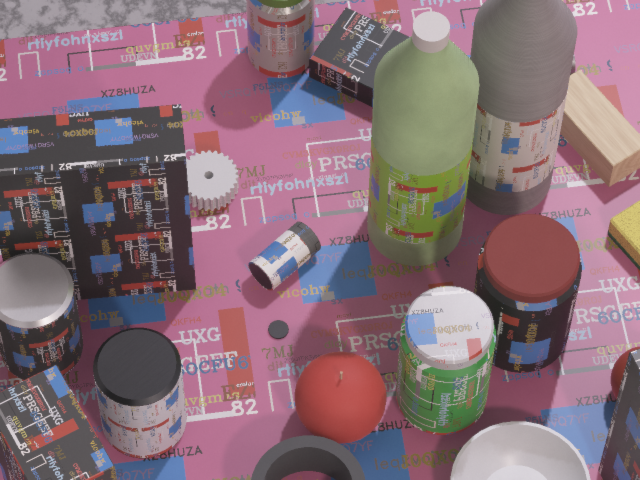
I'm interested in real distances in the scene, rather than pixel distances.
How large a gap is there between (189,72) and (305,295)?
10.59 inches

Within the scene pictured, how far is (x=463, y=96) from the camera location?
190.3 cm

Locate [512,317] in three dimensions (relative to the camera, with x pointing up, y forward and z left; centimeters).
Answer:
(-6.6, 195.9, -16.4)

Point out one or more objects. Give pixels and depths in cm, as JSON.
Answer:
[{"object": "coin", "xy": [278, 329], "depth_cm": 206.6}, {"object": "block", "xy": [599, 131], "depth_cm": 213.4}]

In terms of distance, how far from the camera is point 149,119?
6.300ft

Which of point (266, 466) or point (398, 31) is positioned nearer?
point (266, 466)

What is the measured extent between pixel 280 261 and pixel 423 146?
0.209 m

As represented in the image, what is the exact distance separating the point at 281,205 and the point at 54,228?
0.830 ft

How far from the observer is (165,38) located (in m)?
2.230

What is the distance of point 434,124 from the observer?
1903 millimetres

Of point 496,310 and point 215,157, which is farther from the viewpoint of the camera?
point 215,157

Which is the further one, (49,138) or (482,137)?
(482,137)

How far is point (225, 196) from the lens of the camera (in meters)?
2.118

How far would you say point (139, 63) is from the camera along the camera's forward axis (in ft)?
7.267

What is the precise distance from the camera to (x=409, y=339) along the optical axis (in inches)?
75.28

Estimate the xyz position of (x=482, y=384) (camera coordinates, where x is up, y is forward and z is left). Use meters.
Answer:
(-0.123, 1.957, -0.138)

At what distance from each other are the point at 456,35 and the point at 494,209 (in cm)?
20.4

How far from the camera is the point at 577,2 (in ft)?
7.402
